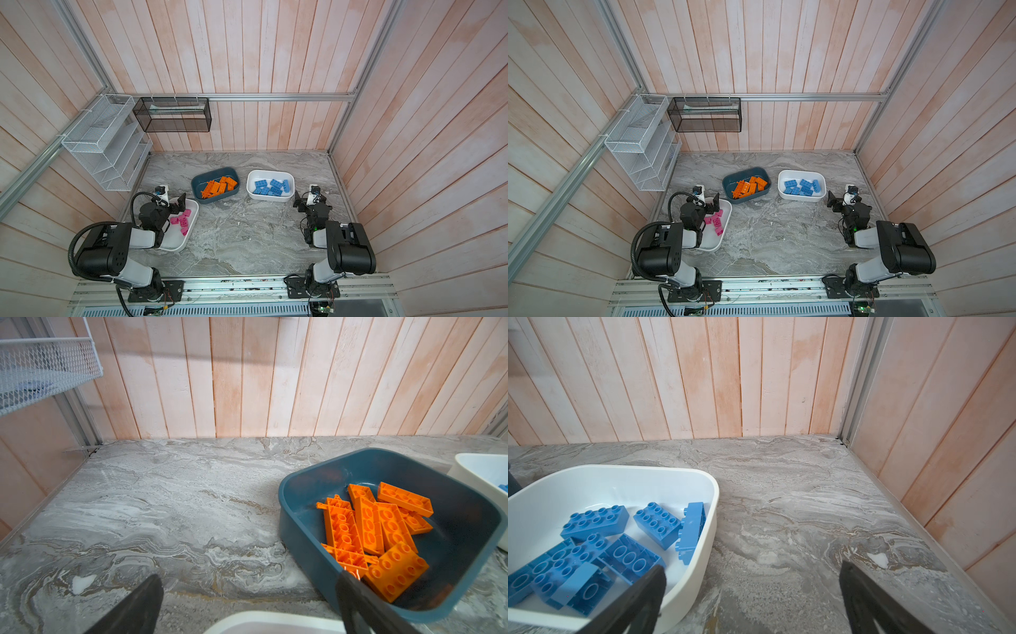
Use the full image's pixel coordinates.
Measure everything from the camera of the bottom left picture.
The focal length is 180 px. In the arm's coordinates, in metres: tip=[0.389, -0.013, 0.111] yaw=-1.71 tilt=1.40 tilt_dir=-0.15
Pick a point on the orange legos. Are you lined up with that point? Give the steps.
Orange legos: at (371, 526)
Where the gripper would land, going straight down: (245, 612)
Offset right in the image ≈ 0.165 m
Offset up in the image ≈ 0.104 m
Image right, in the arm's axes = (cos(yaw), sin(yaw)) = (cos(-1.71), sin(-1.71)) = (-0.139, -0.990)
Image up, in the arm's axes = (-sin(yaw), cos(yaw)) = (0.990, -0.139)
Move = offset right × image right + offset up × image up = 0.165 × (-0.139, -0.990) + 0.104 × (0.990, -0.139) = (0.080, -0.178) m
New position = tip + move = (0.389, -0.013) + (0.080, -0.178) = (0.469, -0.191) m
Distance to move = √(0.080² + (-0.178)²) = 0.195 m
Lined up (within 0.02 m)? 0.195 ≥ 0.02, so no
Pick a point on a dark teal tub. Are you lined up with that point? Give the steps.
Dark teal tub: at (297, 536)
Where the gripper would land, going straight down: (245, 612)
Offset right in the image ≈ 0.053 m
Offset up in the image ≈ 0.065 m
Image right, in the arm's axes = (cos(yaw), sin(yaw)) = (cos(-1.71), sin(-1.71)) = (-0.139, -0.990)
Image up, in the arm's axes = (-sin(yaw), cos(yaw)) = (0.990, -0.139)
Move = offset right × image right + offset up × image up = 0.053 × (-0.139, -0.990) + 0.065 × (0.990, -0.139) = (0.057, -0.062) m
New position = tip + move = (0.389, -0.013) + (0.057, -0.062) = (0.446, -0.075) m
Distance to move = √(0.057² + (-0.062)²) = 0.084 m
Lined up (within 0.02 m)? 0.084 ≥ 0.02, so no
